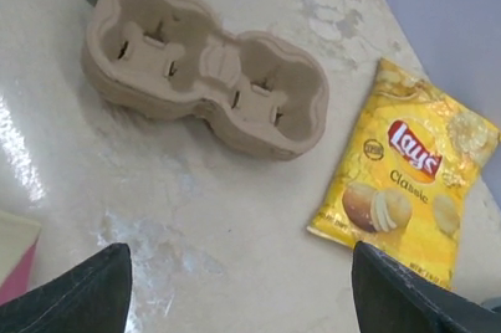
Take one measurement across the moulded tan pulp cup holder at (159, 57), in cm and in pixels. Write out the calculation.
Physical size ~ 21.0 cm
Opposite edges: (91, 22), (325, 116)
Apparent size = sqrt((325 - 91)**2 + (116 - 22)**2) = 252 px
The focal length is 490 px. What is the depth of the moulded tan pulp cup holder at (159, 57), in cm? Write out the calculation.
Distance = focal length * physical size / apparent size = 490 * 21.0 / 252 = 40.8 cm
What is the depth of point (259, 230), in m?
0.47
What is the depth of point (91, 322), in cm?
10.8
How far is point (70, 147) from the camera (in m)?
0.41
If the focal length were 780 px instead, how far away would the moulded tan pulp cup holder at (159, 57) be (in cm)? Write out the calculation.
Distance = focal length * physical size / apparent size = 780 * 21.0 / 252 = 65.0 cm
